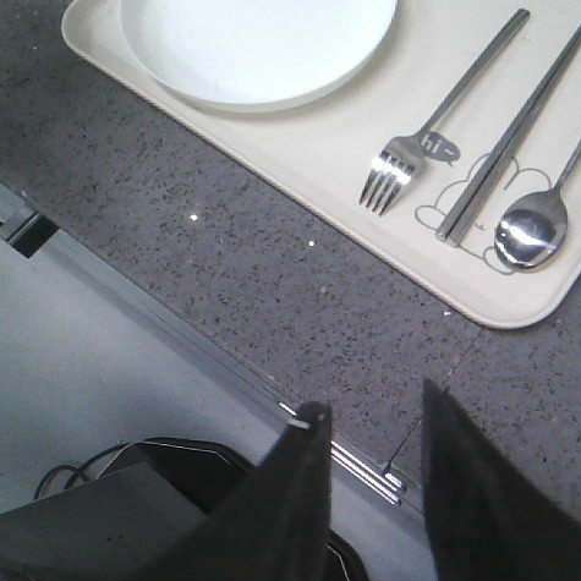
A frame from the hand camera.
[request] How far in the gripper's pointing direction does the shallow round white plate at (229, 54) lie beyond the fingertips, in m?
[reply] 0.333 m
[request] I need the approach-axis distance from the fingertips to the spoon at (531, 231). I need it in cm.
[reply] 23.6 cm
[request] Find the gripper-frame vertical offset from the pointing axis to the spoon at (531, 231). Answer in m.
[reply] 0.025 m down
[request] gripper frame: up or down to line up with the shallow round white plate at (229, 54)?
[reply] up
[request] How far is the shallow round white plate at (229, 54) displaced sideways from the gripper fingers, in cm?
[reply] 9.8 cm left
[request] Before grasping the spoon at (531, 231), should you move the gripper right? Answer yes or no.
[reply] yes
